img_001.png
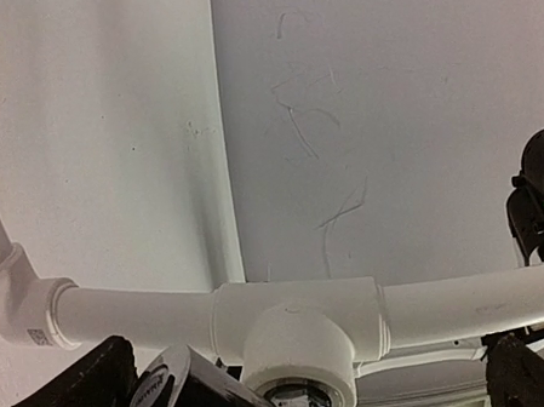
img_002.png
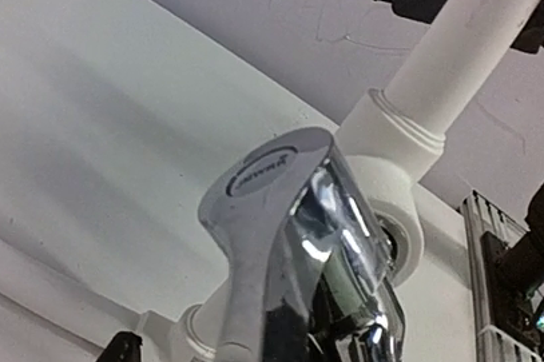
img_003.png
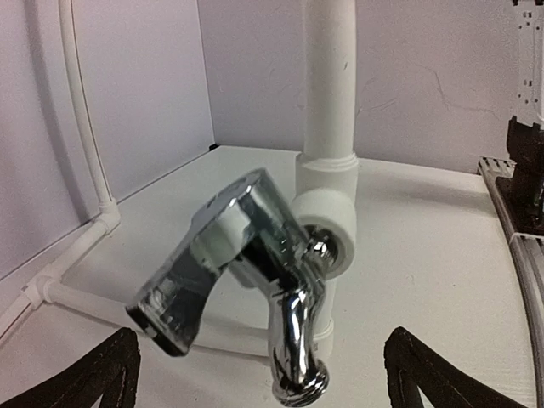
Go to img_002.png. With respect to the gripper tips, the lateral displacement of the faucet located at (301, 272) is 1.5 centimeters right.
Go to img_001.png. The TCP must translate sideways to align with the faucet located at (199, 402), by 2.5 centimeters left.
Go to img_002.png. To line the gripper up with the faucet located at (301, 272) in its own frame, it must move 2.9 centimeters up.
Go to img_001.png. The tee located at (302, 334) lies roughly 2.8 centimeters from the fingertips.
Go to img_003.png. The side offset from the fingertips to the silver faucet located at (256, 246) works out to 0.3 centimeters left.
